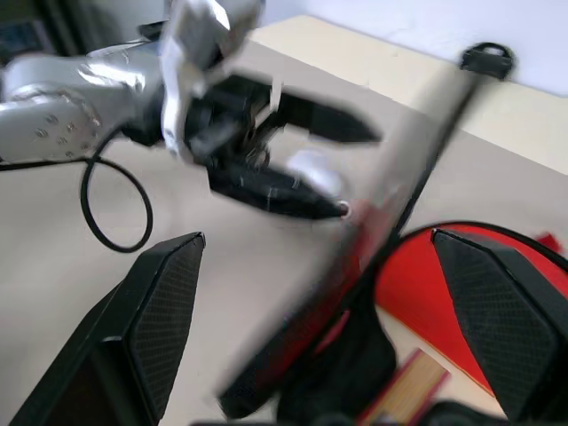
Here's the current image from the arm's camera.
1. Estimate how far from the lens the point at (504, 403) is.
It's roughly 72 mm from the lens.
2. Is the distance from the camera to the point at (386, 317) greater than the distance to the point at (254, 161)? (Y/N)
Y
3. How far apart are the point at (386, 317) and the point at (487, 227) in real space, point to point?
The distance is about 134 mm.
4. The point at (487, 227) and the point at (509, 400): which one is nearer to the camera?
the point at (509, 400)
